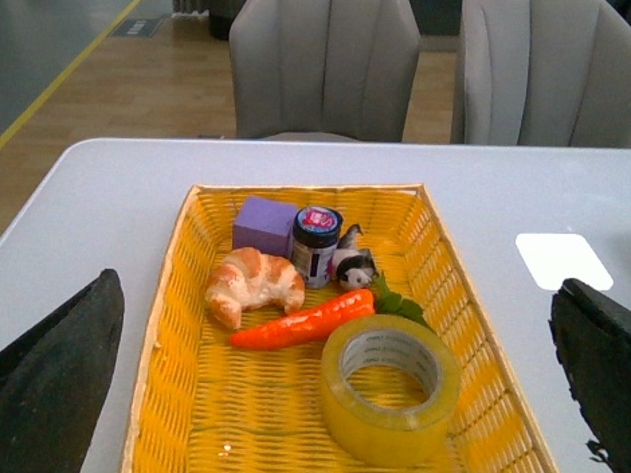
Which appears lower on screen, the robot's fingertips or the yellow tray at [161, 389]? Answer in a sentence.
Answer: In the image, the yellow tray at [161, 389] appears lower than the robot's fingertips.
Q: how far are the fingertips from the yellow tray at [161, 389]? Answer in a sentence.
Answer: Distance from the claw tips to the yellow tray at [161, 389] is estimated at 0.35 meters.
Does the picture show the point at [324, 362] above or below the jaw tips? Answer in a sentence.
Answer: The point at [324, 362] appears below the jaw tips in the picture.
